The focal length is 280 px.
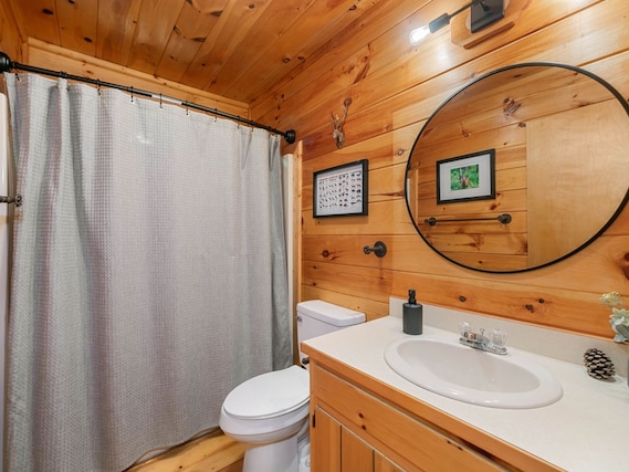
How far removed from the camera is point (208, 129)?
1638 millimetres

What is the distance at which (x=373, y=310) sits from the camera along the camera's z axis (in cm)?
141

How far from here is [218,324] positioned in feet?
5.38

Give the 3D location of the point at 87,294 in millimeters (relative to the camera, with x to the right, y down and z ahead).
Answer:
(-1054, 273, 1332)

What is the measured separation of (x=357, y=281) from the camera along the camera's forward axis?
1499mm

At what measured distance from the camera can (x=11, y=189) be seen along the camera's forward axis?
4.04ft

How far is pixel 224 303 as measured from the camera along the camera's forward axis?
1655mm

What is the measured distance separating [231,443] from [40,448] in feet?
2.75

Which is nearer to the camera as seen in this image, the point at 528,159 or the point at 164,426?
the point at 528,159

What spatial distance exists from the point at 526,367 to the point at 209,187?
163 centimetres

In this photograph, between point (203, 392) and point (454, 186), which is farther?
point (203, 392)

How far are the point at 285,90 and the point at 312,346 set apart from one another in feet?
5.92

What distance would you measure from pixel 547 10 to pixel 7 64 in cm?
205

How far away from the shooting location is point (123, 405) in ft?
4.46

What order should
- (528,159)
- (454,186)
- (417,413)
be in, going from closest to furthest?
(417,413), (528,159), (454,186)

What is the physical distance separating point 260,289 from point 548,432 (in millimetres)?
1494

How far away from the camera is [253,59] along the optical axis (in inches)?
70.9

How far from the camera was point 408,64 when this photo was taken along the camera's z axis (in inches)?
49.1

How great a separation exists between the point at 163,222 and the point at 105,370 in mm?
738

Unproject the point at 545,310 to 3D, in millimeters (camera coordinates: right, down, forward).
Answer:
(742, 237, 862)

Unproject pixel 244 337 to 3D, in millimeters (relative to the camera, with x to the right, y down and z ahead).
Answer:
(-430, 634, 1744)

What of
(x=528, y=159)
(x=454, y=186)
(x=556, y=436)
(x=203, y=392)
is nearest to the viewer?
(x=556, y=436)
